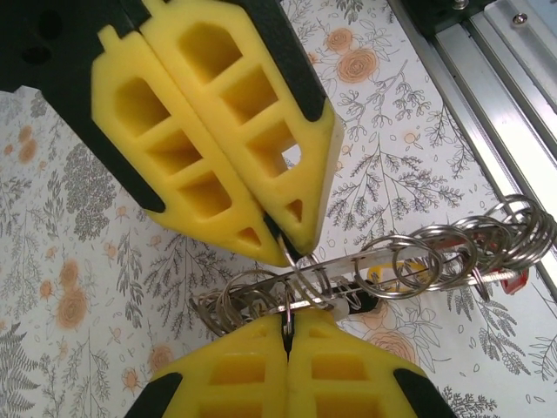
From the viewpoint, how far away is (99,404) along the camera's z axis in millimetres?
325

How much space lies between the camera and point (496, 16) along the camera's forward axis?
28.8 cm

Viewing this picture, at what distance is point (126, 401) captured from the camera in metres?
0.315

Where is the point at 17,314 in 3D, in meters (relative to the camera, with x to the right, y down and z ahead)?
(-0.322, 0.128, 0.410)

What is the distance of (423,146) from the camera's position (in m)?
0.279

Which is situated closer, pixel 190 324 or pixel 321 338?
pixel 321 338

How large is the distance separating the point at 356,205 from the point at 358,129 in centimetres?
7.2

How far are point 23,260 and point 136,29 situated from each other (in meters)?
0.492

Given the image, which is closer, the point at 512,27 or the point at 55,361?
the point at 512,27

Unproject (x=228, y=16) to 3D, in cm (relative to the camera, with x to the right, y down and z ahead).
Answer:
(-1.0, -3.6, 6.3)

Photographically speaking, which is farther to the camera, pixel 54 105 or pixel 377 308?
pixel 377 308

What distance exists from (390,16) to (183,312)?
0.350 m

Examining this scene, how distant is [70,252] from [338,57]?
0.380 meters

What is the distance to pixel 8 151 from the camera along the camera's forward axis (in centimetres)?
53.6

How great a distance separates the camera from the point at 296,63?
6.6 cm

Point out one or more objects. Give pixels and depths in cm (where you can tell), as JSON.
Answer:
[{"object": "keys", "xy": [395, 271]}, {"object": "red tag", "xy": [515, 280]}, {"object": "rail", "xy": [513, 52], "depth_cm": 27.4}]

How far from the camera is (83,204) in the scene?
424 mm

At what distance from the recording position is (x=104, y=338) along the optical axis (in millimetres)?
347
